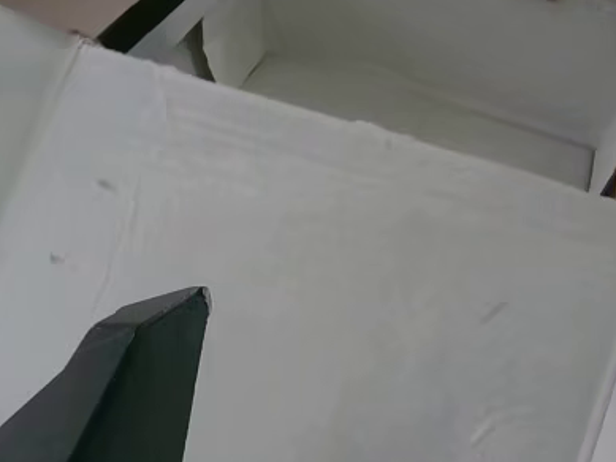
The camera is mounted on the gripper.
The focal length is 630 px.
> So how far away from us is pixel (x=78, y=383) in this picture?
7.1 cm or so.
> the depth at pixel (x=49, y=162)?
Estimated at 18.0 cm.
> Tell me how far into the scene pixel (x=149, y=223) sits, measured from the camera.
It's roughly 17.4 cm from the lens.
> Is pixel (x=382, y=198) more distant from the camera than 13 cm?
Yes.
